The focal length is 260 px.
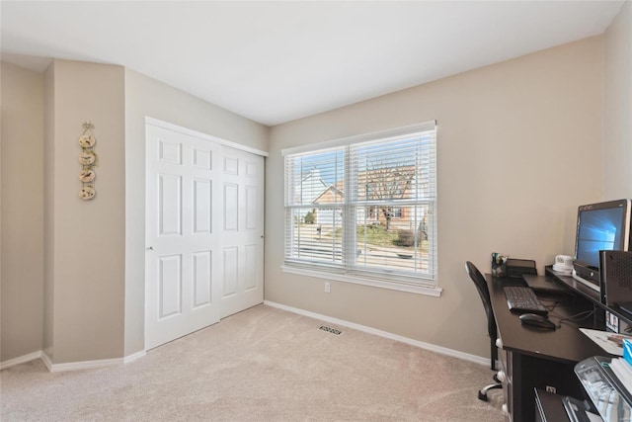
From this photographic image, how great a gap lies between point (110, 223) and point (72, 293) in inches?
25.3

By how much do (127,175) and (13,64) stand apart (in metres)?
1.34

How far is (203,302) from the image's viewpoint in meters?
3.02

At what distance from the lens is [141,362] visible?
7.59 feet

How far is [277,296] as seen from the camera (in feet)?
12.2

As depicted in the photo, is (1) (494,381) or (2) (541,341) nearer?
(2) (541,341)

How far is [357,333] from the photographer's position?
289 cm

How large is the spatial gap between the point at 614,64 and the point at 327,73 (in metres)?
2.03

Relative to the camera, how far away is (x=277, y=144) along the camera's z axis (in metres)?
3.75

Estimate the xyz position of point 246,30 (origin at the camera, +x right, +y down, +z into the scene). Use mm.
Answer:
(-498, -1294, 1861)

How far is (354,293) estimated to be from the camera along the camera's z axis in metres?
3.03

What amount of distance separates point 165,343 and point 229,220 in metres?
1.47

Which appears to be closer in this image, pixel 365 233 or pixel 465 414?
pixel 465 414

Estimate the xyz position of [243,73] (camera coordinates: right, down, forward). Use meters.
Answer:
(-0.68, -1.29, 2.44)

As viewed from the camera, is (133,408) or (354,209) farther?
(354,209)

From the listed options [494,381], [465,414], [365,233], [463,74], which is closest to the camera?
[465,414]

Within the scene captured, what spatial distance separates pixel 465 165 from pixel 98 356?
370cm

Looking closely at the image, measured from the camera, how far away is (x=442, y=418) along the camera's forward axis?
5.48 ft

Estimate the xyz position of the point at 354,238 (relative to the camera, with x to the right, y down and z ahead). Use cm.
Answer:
(46, 33, 312)

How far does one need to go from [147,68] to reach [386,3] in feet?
6.93

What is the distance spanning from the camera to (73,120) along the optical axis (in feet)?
7.35

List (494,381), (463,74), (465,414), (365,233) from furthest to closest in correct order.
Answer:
(365,233) > (463,74) > (494,381) > (465,414)

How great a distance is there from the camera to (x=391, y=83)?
8.53 ft
